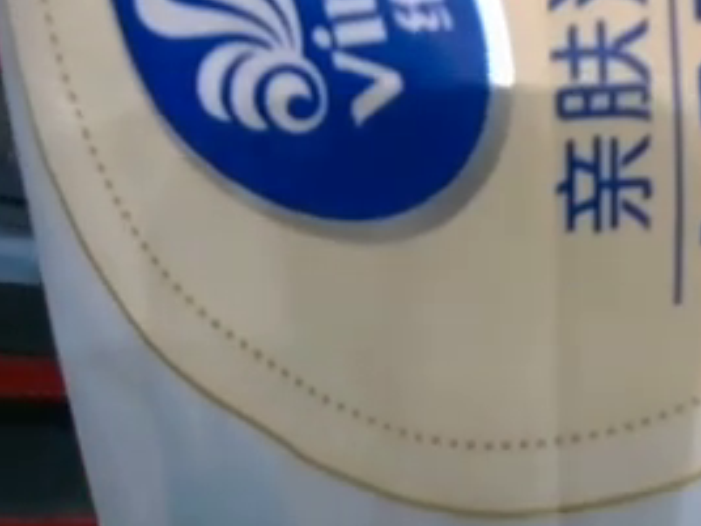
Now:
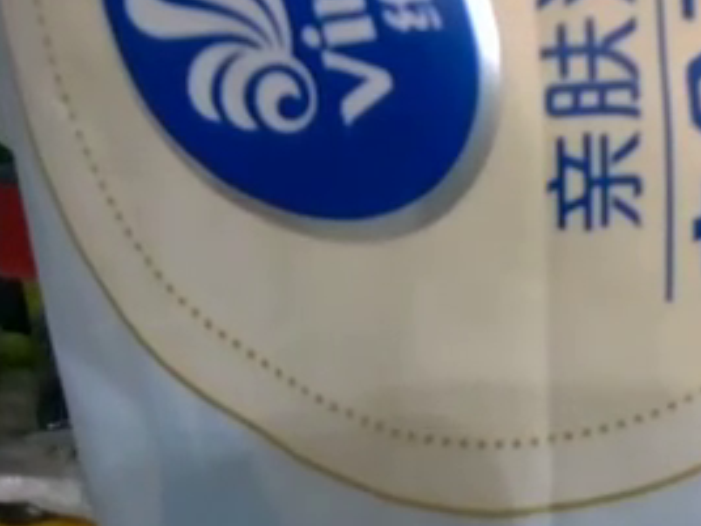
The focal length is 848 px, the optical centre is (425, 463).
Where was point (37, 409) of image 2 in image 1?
hidden
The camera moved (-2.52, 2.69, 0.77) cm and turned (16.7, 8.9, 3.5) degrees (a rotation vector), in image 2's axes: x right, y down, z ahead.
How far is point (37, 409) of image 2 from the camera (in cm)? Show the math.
In image 1: hidden, so can't triangulate
Depth by eye ~ 68.0 cm
